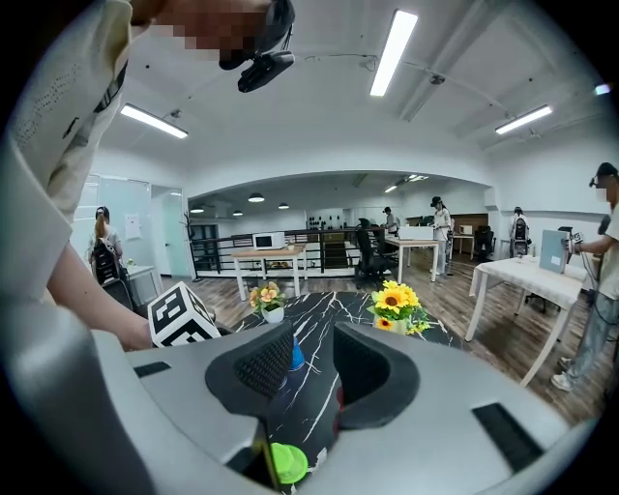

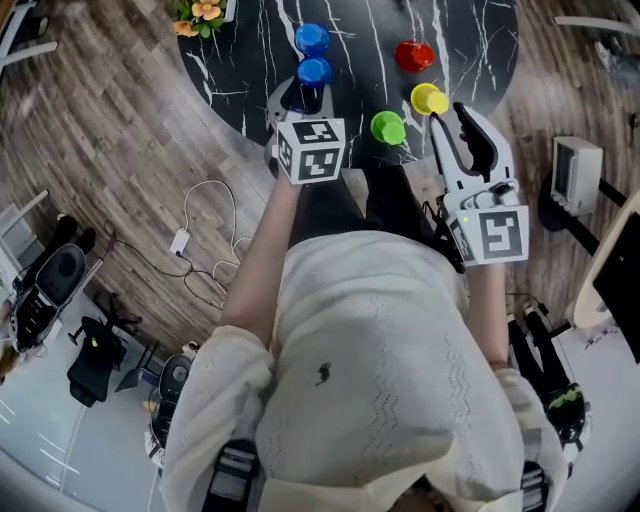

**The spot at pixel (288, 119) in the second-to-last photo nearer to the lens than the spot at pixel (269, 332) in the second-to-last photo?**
nope

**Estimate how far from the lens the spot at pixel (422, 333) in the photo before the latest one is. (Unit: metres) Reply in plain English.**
Close to 0.38 m.

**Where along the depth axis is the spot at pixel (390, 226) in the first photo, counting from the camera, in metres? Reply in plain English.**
4.27 m, roughly.

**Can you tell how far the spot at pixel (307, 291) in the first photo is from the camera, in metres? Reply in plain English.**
The depth is 2.47 m.

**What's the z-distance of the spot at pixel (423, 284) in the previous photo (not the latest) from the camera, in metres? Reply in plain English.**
The spot at pixel (423, 284) in the previous photo (not the latest) sits about 2.27 m away.

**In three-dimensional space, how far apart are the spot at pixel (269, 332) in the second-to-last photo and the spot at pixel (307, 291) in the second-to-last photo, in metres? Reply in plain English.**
About 2.48 m apart.

